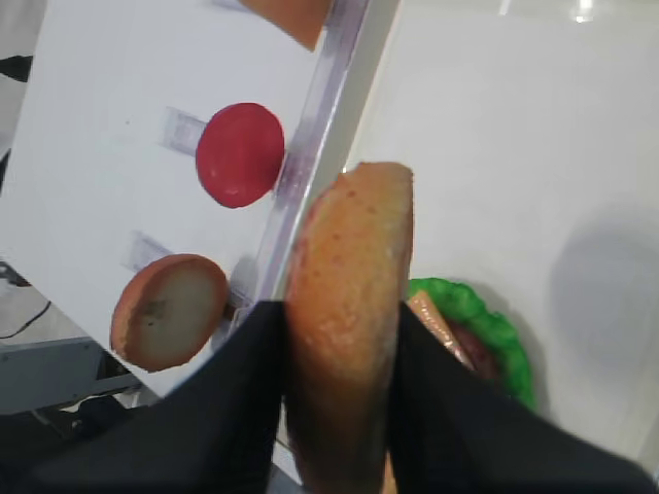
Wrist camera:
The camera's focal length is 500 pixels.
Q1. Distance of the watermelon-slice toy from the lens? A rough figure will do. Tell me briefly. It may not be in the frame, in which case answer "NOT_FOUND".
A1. NOT_FOUND

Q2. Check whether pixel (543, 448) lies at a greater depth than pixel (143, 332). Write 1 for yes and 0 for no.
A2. 0

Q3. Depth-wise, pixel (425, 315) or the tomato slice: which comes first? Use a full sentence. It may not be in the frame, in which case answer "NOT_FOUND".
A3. Pixel (425, 315) and the tomato slice differ in depth, and the closer of them is pixel (425, 315).

